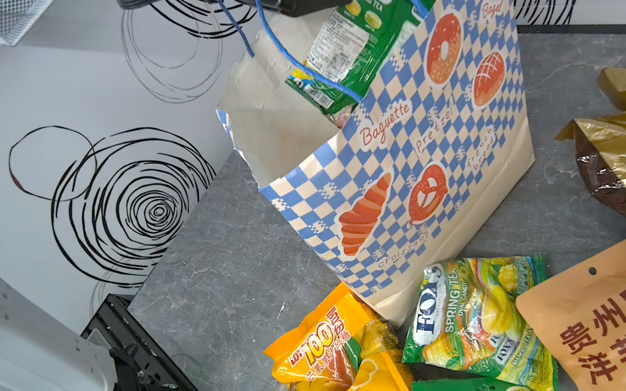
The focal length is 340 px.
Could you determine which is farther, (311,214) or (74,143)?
(74,143)

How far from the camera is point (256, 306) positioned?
52.9 centimetres

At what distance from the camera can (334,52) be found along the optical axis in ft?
1.168

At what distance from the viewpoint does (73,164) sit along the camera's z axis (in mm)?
639

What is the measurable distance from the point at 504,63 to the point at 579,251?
213 millimetres

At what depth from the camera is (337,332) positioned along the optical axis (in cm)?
37.3

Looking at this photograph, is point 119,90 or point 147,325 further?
point 119,90

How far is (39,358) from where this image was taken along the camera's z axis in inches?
12.80

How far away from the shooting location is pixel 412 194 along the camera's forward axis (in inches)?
11.49

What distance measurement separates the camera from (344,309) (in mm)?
380

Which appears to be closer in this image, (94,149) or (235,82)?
(235,82)

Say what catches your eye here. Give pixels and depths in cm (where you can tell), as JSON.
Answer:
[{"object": "blue cord handle", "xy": [267, 39]}, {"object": "checkered paper bag", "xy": [419, 170], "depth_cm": 28.8}, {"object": "green snack pack", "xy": [350, 49], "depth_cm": 34.8}]

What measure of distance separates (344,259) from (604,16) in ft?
1.803

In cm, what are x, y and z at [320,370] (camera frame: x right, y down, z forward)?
(0.9, 18.4, 36.4)

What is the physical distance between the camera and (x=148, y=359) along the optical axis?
1.879 feet

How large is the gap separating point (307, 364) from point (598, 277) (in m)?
0.312

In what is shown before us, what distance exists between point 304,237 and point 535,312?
0.241m

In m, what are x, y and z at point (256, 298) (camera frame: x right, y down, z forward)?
(-0.088, 0.156, 0.536)
